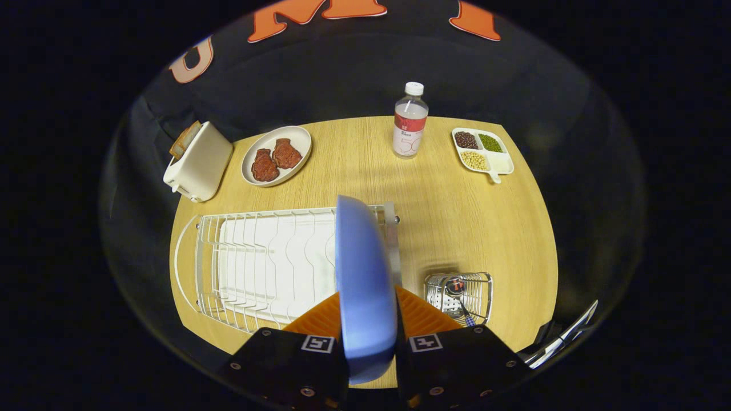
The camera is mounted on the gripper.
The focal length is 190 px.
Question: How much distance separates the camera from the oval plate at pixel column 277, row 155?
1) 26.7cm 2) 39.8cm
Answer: 2

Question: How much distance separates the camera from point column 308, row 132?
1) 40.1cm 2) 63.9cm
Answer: 1

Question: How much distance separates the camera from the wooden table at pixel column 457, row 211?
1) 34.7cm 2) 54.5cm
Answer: 1

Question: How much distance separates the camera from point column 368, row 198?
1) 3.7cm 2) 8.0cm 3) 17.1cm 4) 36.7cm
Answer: 4

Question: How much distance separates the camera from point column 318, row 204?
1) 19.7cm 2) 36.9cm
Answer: 2

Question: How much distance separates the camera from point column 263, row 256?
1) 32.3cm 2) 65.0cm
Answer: 1

